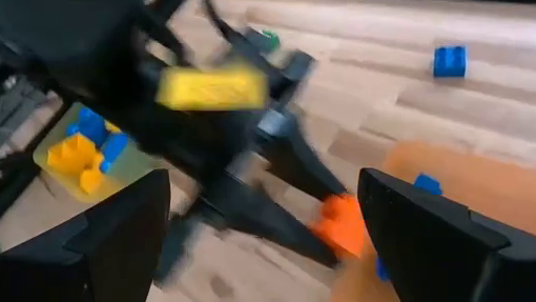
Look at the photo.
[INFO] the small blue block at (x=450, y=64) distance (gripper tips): 383 mm
